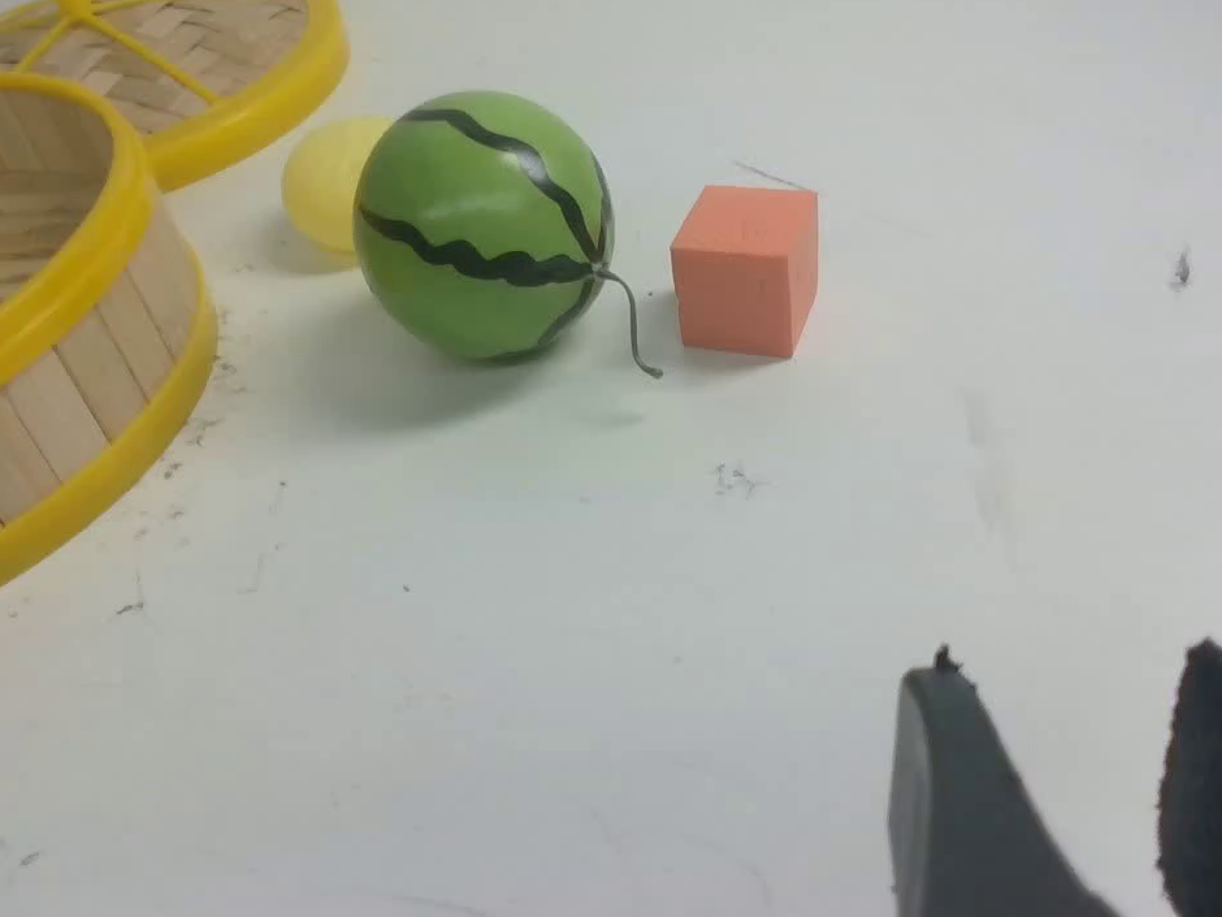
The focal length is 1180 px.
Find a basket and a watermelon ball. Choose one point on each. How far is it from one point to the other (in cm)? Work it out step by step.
Basket: pixel (9, 475), depth: about 31.6 cm
Watermelon ball: pixel (482, 228), depth: about 31.8 cm
Gap across the image: about 14.2 cm
Depth gap = 31.8 - 31.6 = 0.2 cm
Distance = sqrt(gap across the image^2 + depth gap^2) = sqrt(14.2^2 + 0.2^2) = 14.2 cm
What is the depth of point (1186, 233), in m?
0.361
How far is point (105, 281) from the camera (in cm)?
32.7
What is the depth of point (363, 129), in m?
0.413
